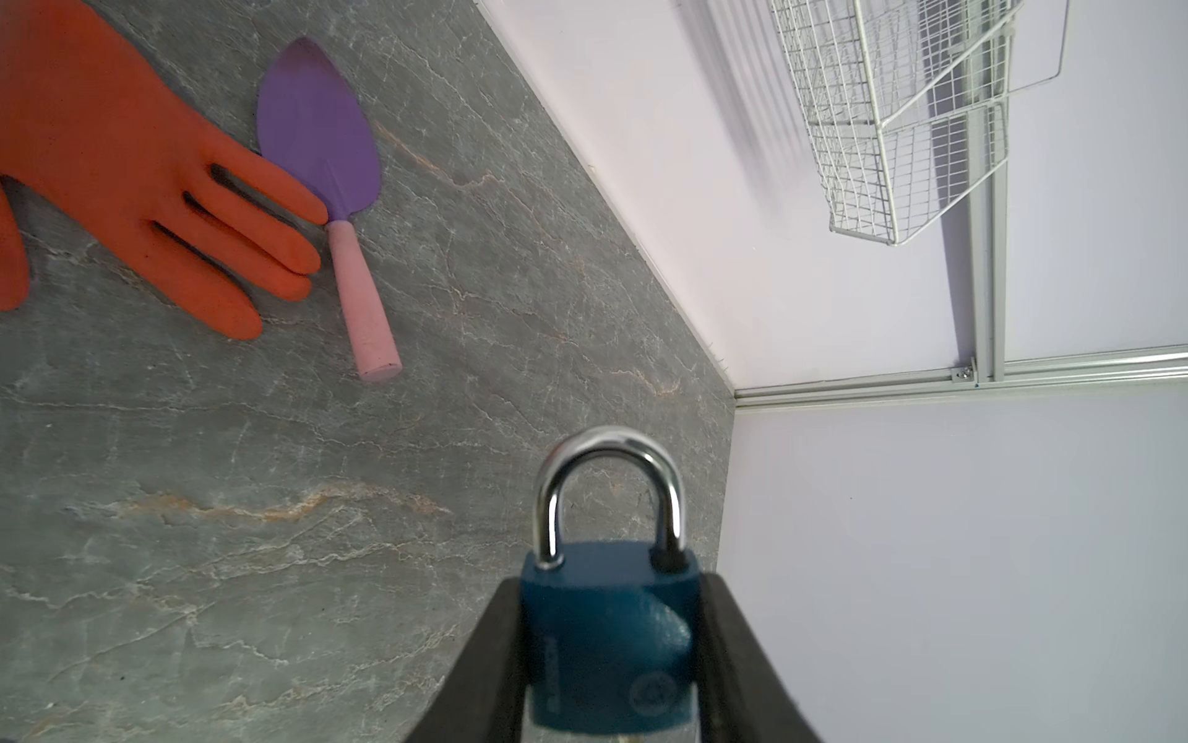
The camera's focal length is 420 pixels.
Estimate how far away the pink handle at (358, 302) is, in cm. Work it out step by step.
True span ≈ 10.5 cm
Opposite edges: (332, 222), (383, 379)
Span in pixels = √((383 − 332)² + (379 − 222)²) = 165 px
Distance from the camera = focal length × true span ÷ span in pixels = 420 × 10.5 ÷ 165 = 26.7 cm
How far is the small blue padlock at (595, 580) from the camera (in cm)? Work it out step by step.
True span ≈ 3.6 cm
Opposite edges: (521, 580), (698, 580)
Span in pixels = 698 − 521 = 177 px
Distance from the camera = focal length × true span ÷ span in pixels = 420 × 3.6 ÷ 177 = 8.5 cm
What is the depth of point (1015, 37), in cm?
33.8
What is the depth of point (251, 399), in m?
0.244
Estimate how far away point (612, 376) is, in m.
0.524
